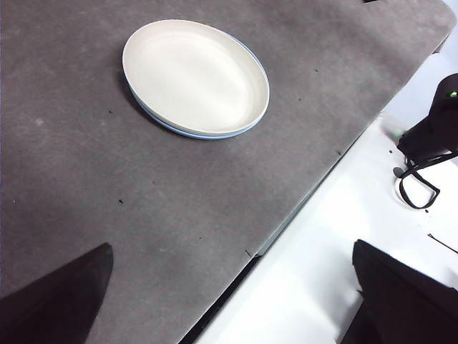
In the gripper's frame, the white plate at pixel (189, 72) sits relative to its pointing line, up or down, at 4 cm up.
The white plate at pixel (189, 72) lies to the gripper's left.
Along where the gripper points, the separation between its tips and the white plate at pixel (189, 72) is 39 cm.
